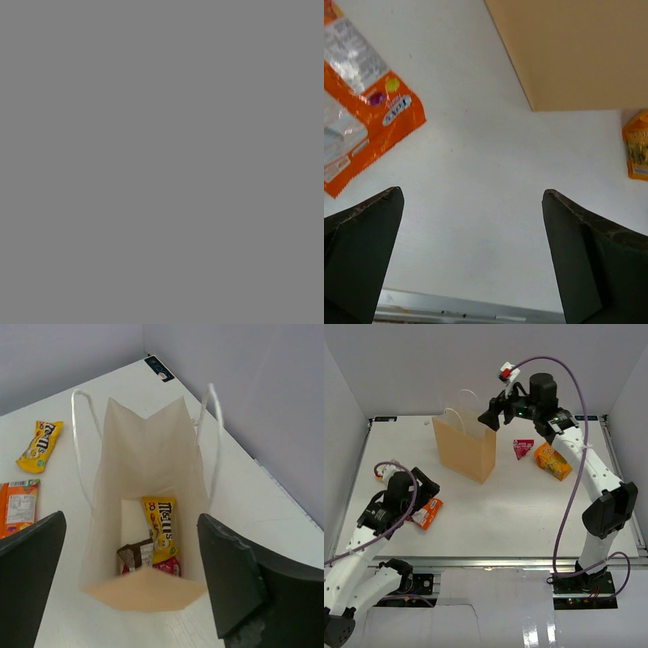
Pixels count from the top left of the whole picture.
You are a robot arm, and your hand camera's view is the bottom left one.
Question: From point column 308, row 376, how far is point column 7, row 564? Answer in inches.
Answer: Looks like 18.9 in.

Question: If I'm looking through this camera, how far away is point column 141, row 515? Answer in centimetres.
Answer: Around 51.8 cm.

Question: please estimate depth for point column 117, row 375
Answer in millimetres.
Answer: Depth: 719 mm.

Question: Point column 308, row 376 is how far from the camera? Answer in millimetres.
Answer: Looks like 424 mm.

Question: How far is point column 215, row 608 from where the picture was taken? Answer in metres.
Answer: 0.119 m from the camera.

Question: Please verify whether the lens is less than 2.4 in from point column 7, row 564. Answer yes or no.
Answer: No.

